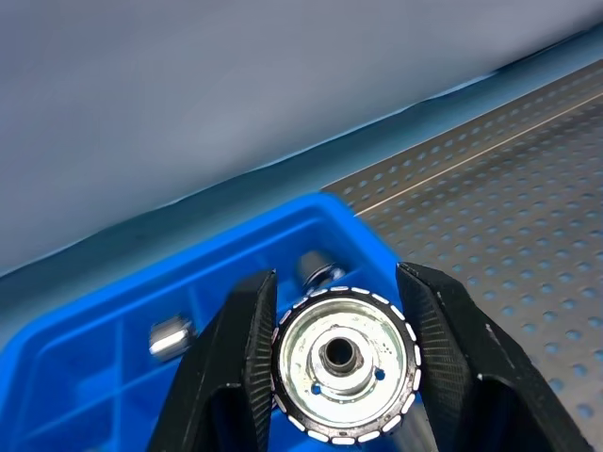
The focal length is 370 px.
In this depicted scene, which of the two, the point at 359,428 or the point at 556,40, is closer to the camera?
the point at 359,428

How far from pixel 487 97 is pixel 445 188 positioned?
0.20 metres

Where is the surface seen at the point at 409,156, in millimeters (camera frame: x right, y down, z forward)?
(108, -74, 379)

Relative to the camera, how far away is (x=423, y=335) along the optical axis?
85 mm

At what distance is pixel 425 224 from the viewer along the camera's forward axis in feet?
1.04

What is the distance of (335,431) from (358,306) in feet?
0.10

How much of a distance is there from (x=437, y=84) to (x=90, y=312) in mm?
441

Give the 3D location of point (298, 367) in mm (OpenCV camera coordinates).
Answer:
(-1, 33, 88)

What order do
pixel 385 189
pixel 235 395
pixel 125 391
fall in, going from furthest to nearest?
pixel 385 189 > pixel 125 391 > pixel 235 395

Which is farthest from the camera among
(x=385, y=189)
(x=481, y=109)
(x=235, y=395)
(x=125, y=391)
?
(x=481, y=109)

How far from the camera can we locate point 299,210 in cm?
26.3

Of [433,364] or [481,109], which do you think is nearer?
[433,364]

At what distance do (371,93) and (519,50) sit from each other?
21.3 centimetres

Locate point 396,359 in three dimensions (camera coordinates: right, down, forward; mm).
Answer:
(21, 30, 85)

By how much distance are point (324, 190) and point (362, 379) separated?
29.5cm

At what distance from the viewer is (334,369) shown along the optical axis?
8.5 cm

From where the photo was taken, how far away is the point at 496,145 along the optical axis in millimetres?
371

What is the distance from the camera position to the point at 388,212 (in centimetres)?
33.6

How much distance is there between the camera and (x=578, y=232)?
27.6cm

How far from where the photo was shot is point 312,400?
0.09m

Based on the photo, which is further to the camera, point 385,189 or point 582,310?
point 385,189

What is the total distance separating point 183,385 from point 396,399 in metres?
0.05

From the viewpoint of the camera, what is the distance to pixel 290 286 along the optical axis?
0.907 ft
